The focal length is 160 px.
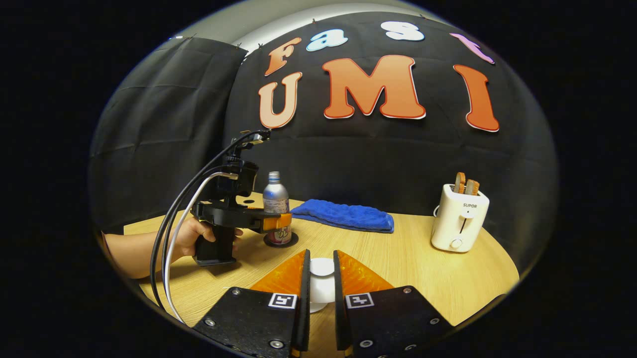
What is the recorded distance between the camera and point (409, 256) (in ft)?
0.946

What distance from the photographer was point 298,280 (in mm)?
94

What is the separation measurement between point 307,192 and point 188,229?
1.760 feet

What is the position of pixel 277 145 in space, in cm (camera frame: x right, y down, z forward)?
(-19.9, -20.3, 71.8)

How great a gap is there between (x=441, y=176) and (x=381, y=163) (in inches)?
8.65

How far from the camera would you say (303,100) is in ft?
1.990

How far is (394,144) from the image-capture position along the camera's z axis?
1.547ft

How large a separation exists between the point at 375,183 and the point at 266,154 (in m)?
0.541

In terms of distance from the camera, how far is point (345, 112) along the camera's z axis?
52.7 cm

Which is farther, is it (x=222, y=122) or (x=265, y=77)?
(x=222, y=122)

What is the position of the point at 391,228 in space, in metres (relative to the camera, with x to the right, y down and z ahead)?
(0.209, 0.150, 0.415)

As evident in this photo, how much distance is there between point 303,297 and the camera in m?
0.074

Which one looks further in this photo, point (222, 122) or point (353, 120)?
point (222, 122)

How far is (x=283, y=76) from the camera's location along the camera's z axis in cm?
65.0

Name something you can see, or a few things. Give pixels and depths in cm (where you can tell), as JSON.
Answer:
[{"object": "coaster", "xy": [290, 242], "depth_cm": 37.9}, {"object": "blue cloth", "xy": [343, 214], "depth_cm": 51.8}, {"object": "white teacup lid", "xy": [321, 269], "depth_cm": 11.5}, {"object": "wooden table", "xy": [412, 269], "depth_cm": 24.2}, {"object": "white toaster", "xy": [459, 218]}]

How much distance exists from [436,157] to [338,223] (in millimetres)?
401

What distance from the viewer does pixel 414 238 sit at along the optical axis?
36.6cm

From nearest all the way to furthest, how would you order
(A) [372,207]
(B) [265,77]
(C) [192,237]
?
(C) [192,237] < (A) [372,207] < (B) [265,77]
